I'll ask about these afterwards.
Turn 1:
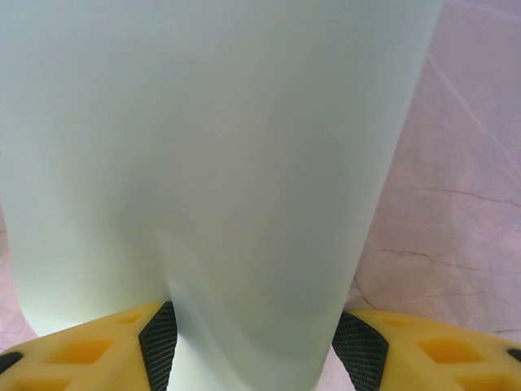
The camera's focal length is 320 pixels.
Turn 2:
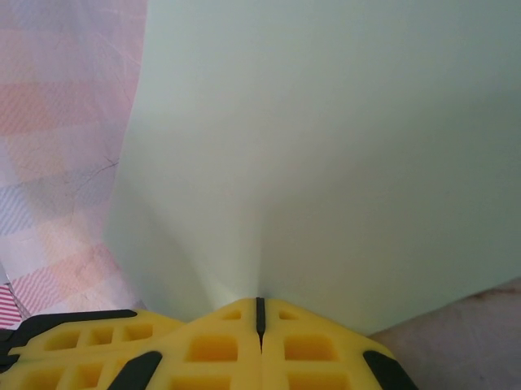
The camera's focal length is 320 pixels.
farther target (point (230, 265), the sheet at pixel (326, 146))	Point (230, 265).
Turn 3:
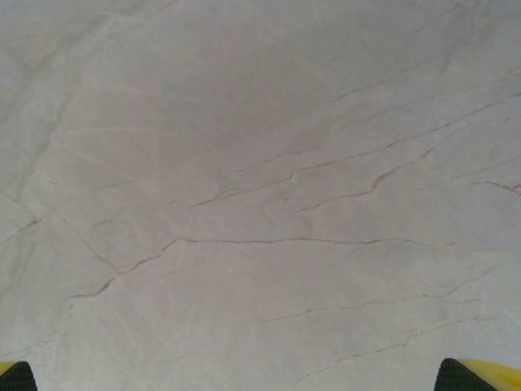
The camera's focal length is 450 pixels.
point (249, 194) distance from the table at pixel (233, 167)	1.5 cm.
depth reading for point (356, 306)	18.9 cm.
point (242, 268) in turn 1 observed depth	7.3 cm.
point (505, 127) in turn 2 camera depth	4.5 cm.
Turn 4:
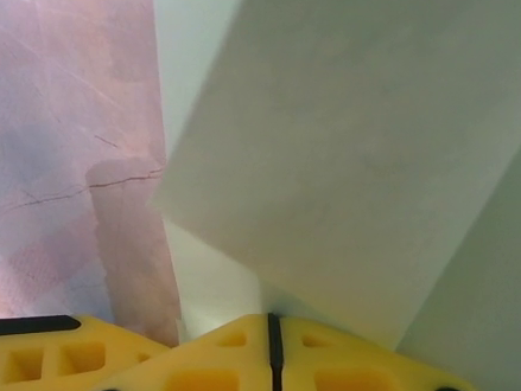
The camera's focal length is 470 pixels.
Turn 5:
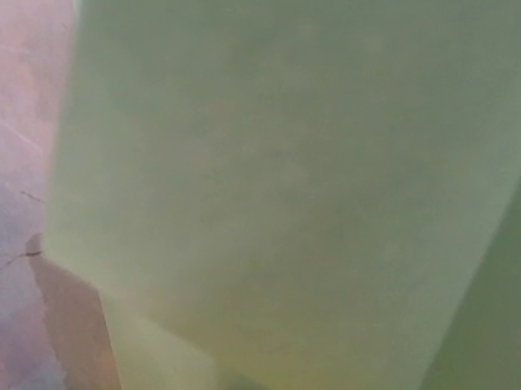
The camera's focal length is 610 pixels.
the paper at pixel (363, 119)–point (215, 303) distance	3.5 cm.
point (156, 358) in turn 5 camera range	9.6 cm.
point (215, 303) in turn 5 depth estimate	8.1 cm.
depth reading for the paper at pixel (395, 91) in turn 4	5.8 cm.
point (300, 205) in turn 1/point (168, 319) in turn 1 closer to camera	Point (300, 205) in turn 1.
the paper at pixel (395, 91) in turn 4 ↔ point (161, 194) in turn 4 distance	5.4 cm.
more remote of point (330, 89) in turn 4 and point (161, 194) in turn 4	Point (161, 194) in turn 4.
